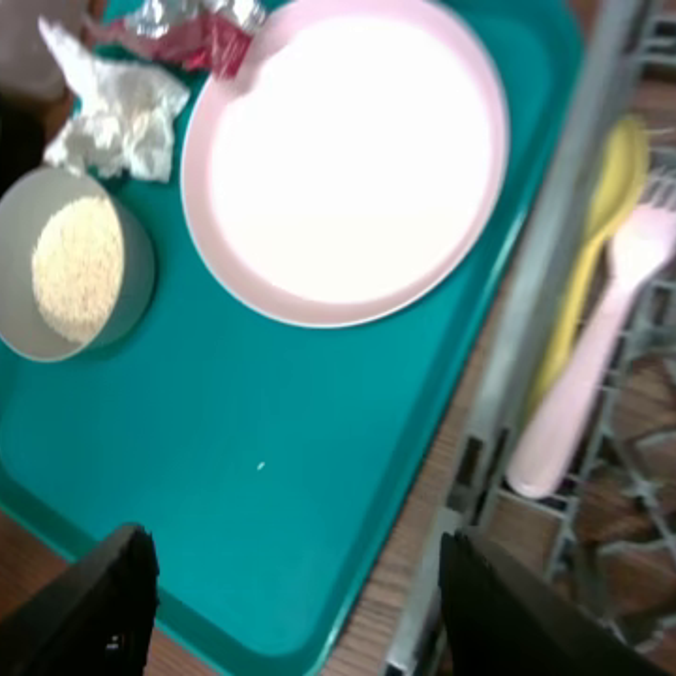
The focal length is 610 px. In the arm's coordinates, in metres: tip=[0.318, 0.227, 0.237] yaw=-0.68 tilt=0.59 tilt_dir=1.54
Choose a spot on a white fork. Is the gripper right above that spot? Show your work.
White fork: at (646, 241)
Spot straight below the gripper: (471, 416)
Gap right in the picture ≈ 0.078 m
Gap up in the picture ≈ 0.081 m
Picture right, in the arm's axes = (cos(yaw), sin(yaw)) = (cos(-0.68), sin(-0.68)) = (0.778, -0.629)
Picture up, in the arm's axes = (-sin(yaw), cos(yaw)) = (0.629, 0.778)
Move = gap right * picture right + gap up * picture up = 0.078 * (0.778, -0.629) + 0.081 * (0.629, 0.778) = (0.112, 0.014) m
Target = tip + move = (0.318, 0.227) + (0.112, 0.014) = (0.430, 0.241) m
Distance to move = sqrt(0.112^2 + 0.014^2) = 0.113 m
Lined up (within 0.02 m)? 0.113 >= 0.02, so no
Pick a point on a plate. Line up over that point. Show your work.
Plate: at (346, 151)
Spot straight below the gripper: (471, 416)
Gap right in the picture ≈ -0.068 m
Gap up in the picture ≈ 0.147 m
Picture right, in the arm's axes = (cos(yaw), sin(yaw)) = (cos(-0.68), sin(-0.68)) = (0.778, -0.629)
Picture up, in the arm's axes = (-sin(yaw), cos(yaw)) = (0.629, 0.778)
Move = gap right * picture right + gap up * picture up = -0.068 * (0.778, -0.629) + 0.147 * (0.629, 0.778) = (0.040, 0.157) m
Target = tip + move = (0.318, 0.227) + (0.040, 0.157) = (0.358, 0.384) m
Distance to move = sqrt(0.040^2 + 0.157^2) = 0.162 m
Lined up to begin with (within 0.02 m)? 0.162 >= 0.02, so no
